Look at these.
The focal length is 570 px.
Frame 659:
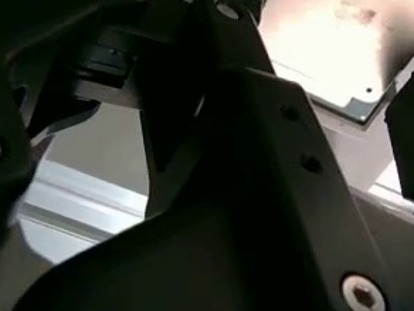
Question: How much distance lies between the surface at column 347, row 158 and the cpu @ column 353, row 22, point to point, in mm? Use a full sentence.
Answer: The segment joining the surface at column 347, row 158 and the cpu @ column 353, row 22 has a length of 60 millimetres.

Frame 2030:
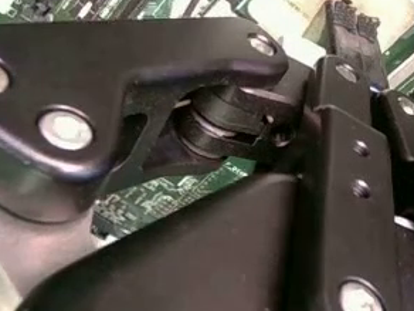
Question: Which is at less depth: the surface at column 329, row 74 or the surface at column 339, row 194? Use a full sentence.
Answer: Of the surface at column 329, row 74 and the surface at column 339, row 194, the camera is closer to the surface at column 339, row 194.

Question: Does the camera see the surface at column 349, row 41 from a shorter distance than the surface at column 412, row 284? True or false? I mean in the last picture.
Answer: false

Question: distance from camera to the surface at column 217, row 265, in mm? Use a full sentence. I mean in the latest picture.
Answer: From where the picture was taken, the surface at column 217, row 265 is about 73 millimetres away.

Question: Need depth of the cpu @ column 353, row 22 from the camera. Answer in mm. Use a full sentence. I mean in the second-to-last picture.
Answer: Measured from the camera, the cpu @ column 353, row 22 is 141 millimetres away.

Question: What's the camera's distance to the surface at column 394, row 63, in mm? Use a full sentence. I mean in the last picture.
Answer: The surface at column 394, row 63 is at a depth of 185 millimetres.

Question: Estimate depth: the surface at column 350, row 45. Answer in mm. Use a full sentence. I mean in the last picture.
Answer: The surface at column 350, row 45 sits 148 millimetres from the camera.

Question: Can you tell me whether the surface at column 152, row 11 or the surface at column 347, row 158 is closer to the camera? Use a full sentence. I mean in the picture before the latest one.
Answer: Of the surface at column 152, row 11 and the surface at column 347, row 158, the one in front from the camera's view is the surface at column 152, row 11.

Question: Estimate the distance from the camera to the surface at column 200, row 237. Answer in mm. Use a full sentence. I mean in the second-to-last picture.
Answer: The distance between the lens and the surface at column 200, row 237 is 77 millimetres.

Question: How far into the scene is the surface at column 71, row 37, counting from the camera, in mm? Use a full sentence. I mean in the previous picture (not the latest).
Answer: The distance from the camera to the surface at column 71, row 37 is 98 millimetres.

